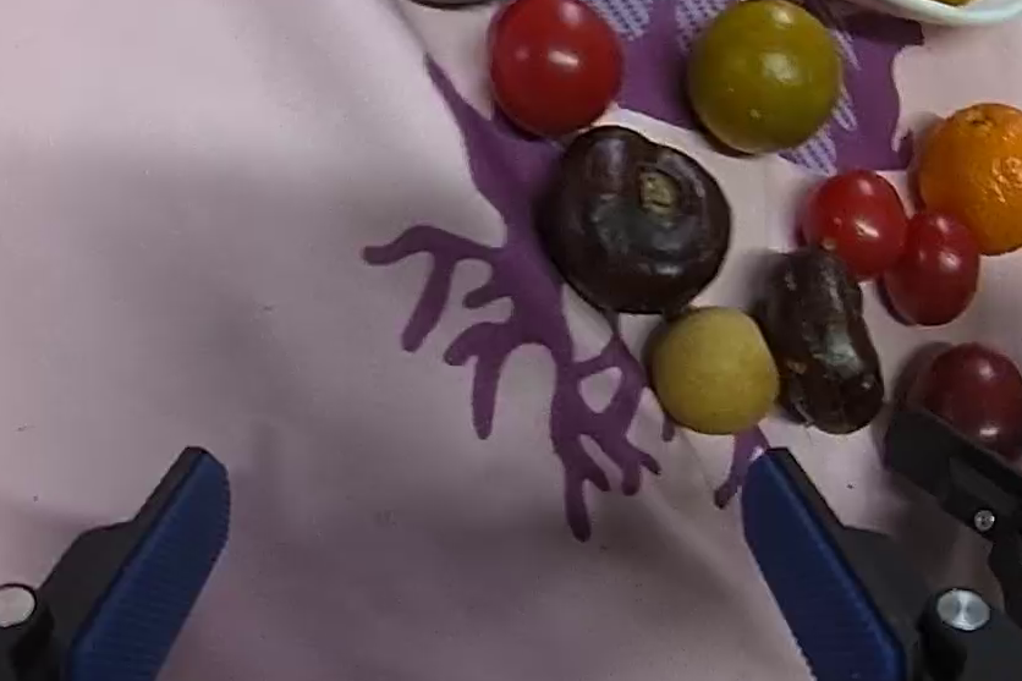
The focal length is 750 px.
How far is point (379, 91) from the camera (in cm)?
16.2
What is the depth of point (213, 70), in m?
0.156
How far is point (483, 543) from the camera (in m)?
0.149
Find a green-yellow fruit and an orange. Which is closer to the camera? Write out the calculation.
Green-yellow fruit: at (716, 383), depth ~ 14.9 cm
Orange: at (988, 168), depth ~ 17.6 cm
Comparison: 14.9 < 17.6
Closer to the camera: green-yellow fruit
